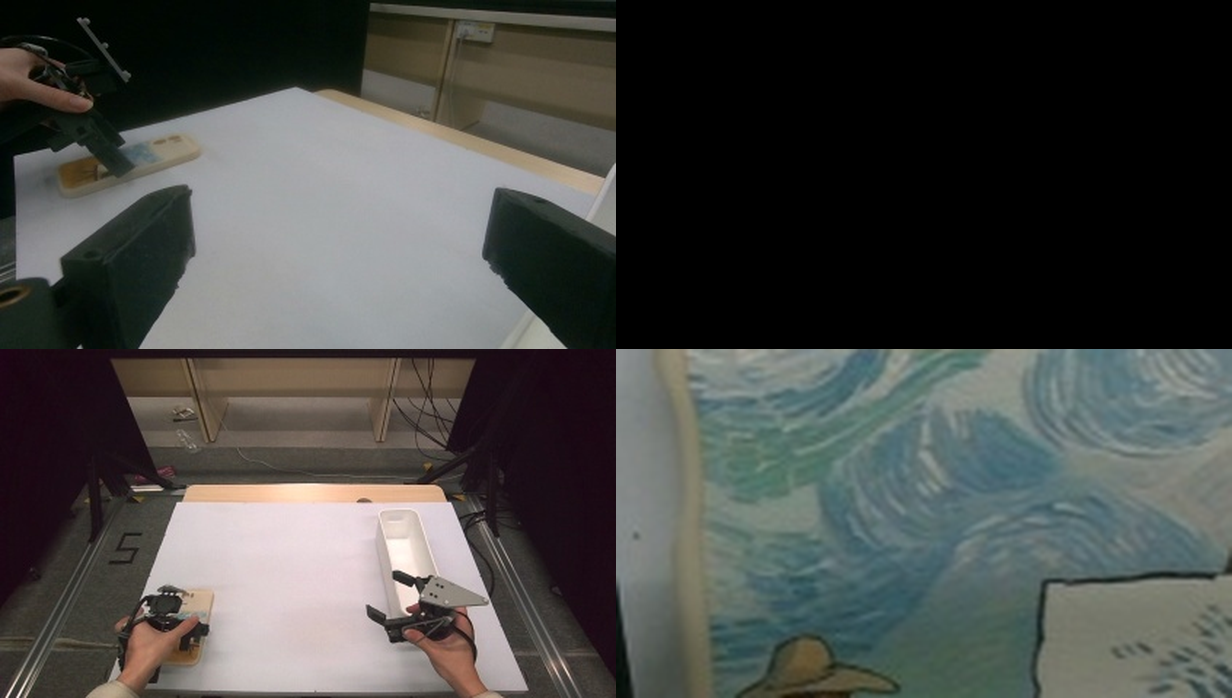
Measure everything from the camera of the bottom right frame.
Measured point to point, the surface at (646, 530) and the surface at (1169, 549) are 3 inches apart.
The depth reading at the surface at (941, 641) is 4 inches.
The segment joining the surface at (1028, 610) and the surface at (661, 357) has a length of 2 inches.
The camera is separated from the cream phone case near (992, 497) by 4 inches.
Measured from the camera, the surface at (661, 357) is 4 inches away.
